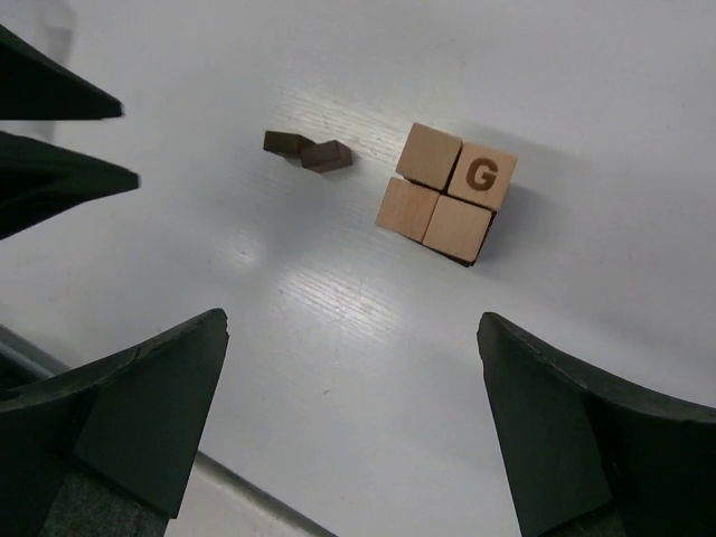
Q: 0.04 m wide hole, the wood block tower pass or not
Return JSON.
A: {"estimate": false}
Q: Let me check the distance from the wood block tower at (448, 200) to the dark blocks at (309, 152). Report lengths in m. Round it. Return JSON.
A: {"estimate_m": 0.12}
Q: How do the dark blocks and the wood block tower compare, which is closer to the camera? Return JSON.
A: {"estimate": "wood block tower"}
